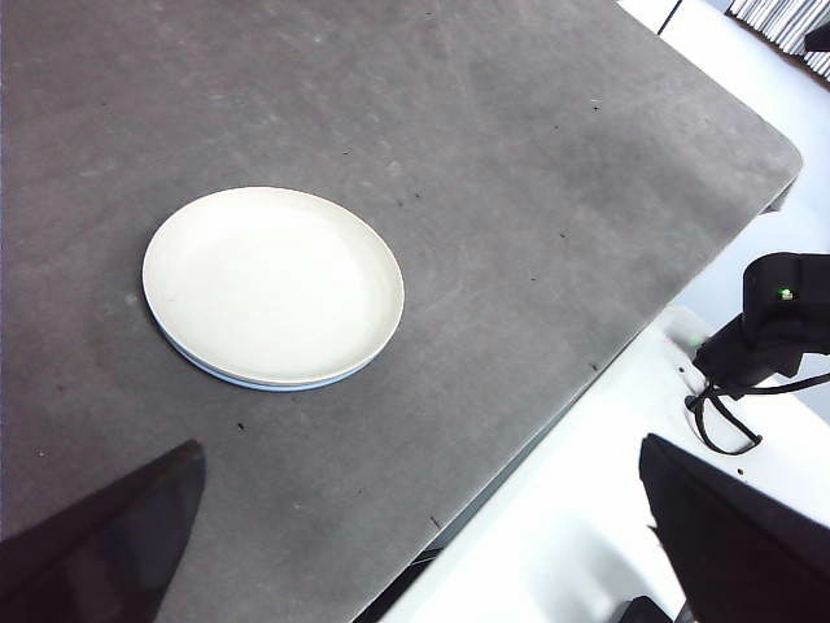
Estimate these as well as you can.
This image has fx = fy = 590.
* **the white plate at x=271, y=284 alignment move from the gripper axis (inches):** left: 5 and down: 3
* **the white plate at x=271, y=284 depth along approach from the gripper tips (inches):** 15
